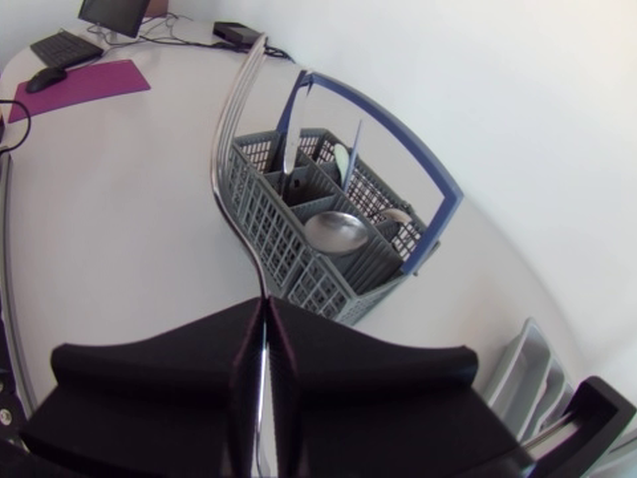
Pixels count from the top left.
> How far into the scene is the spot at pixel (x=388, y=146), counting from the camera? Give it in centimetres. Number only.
71.5
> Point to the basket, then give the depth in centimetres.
(x=308, y=252), 26.0 centimeters
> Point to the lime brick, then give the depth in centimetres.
lime brick not visible
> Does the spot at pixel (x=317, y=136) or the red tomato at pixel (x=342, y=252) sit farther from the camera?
no red tomato in this image
